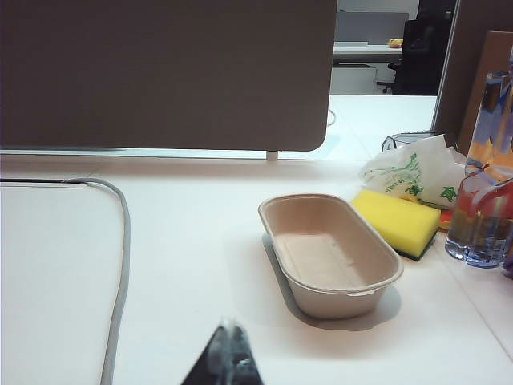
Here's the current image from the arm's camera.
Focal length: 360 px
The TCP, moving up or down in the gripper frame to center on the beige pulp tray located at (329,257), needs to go 19.4cm down.
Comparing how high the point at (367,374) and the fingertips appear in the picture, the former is lower.
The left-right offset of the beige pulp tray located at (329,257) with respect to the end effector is 8.1cm right.
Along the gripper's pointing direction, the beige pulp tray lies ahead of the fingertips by 24.9cm.
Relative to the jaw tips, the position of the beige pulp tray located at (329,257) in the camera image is higher.
